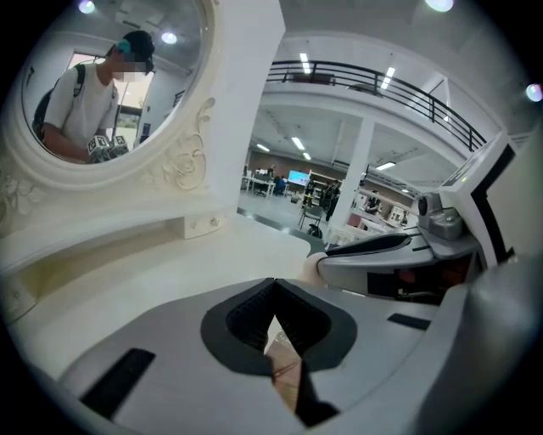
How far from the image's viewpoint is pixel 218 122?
372 millimetres

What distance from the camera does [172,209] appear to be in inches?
9.99

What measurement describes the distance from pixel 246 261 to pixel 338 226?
2259 mm

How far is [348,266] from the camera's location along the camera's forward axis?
92 millimetres

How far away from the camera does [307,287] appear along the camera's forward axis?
0.285ft

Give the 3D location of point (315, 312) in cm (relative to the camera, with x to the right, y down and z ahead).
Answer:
(2.4, 5.5, 6.1)

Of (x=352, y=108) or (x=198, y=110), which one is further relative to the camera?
(x=352, y=108)

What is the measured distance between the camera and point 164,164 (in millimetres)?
268

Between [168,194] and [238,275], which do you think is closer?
[238,275]

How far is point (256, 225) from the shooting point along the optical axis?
0.51 meters

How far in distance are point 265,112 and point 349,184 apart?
278.9 cm

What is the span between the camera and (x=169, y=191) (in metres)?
0.31

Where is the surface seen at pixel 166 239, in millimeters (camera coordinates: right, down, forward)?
(-284, 63, 281)

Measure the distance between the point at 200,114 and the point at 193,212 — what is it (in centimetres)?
29.3

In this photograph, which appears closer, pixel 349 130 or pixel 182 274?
pixel 182 274

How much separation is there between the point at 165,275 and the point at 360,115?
2.94 m

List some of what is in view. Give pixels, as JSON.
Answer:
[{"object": "mirror", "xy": [92, 93]}]

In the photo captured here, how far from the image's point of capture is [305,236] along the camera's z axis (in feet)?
8.10
